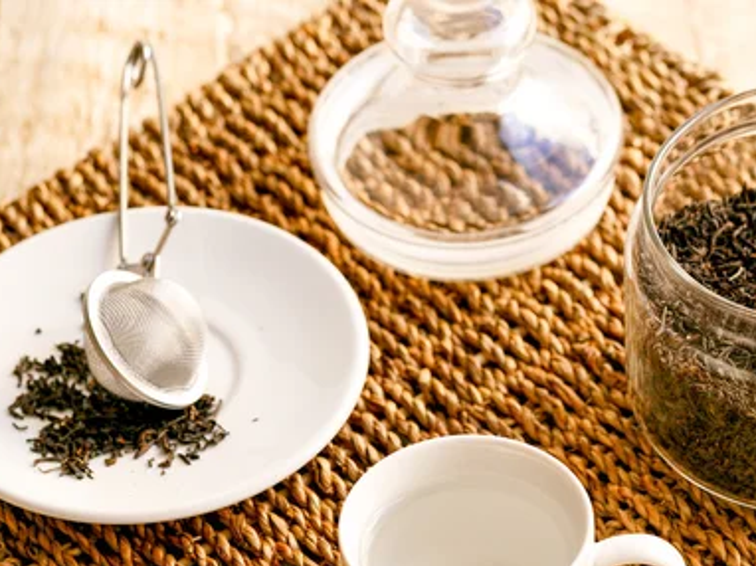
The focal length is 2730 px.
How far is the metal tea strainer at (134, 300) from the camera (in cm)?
91.4
